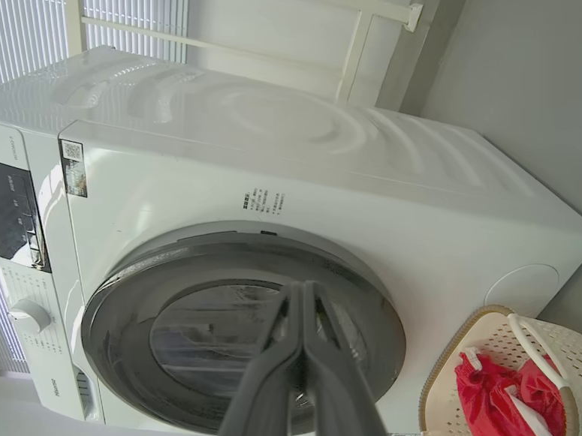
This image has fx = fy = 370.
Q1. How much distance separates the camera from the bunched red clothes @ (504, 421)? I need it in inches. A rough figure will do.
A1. 20

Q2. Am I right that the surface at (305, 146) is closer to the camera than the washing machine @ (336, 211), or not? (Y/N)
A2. N.

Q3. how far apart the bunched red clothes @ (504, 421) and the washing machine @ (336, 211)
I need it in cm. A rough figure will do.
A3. 39

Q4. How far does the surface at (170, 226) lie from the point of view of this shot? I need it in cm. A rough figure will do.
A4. 48

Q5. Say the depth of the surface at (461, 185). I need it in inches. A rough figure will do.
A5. 21

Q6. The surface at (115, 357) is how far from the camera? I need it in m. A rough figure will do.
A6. 0.55

